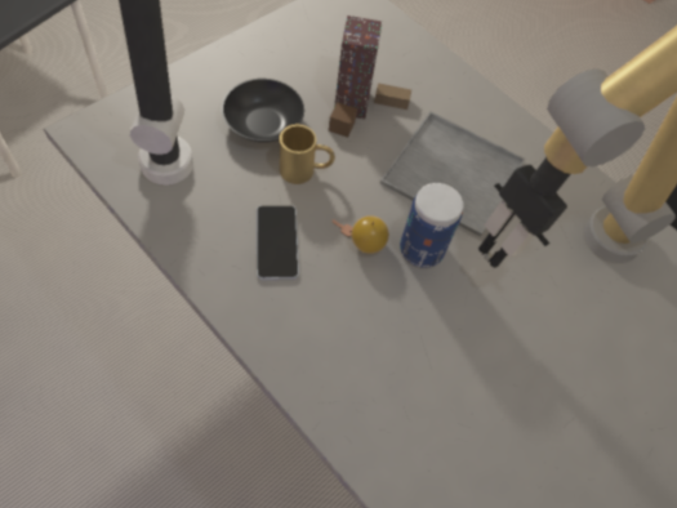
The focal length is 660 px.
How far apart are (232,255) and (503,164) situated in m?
0.560

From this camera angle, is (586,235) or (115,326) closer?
(586,235)

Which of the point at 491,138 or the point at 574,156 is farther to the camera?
the point at 491,138

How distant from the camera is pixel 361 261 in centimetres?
115.5

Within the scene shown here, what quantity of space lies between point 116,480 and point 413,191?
3.447 ft

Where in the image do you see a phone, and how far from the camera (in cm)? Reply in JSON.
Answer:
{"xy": [276, 243], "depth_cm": 115.0}

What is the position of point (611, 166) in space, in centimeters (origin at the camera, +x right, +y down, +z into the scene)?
(95.5, -30.4, 229.2)

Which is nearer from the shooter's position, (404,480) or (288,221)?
(404,480)

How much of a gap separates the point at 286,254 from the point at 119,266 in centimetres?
96.8

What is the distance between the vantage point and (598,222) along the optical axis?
120.0 cm

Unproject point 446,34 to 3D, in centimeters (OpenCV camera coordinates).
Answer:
(42.1, -85.4, 256.2)

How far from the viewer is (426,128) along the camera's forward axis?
1322mm

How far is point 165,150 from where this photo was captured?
3.677ft

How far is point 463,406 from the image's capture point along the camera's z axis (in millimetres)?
1036

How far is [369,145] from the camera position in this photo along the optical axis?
1291 mm

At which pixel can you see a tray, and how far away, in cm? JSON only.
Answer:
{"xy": [454, 166], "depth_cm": 127.7}

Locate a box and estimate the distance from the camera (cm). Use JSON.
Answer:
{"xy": [357, 63], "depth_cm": 120.1}

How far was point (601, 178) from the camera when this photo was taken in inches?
51.14

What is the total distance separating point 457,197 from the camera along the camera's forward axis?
1058mm

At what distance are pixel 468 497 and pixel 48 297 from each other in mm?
1377
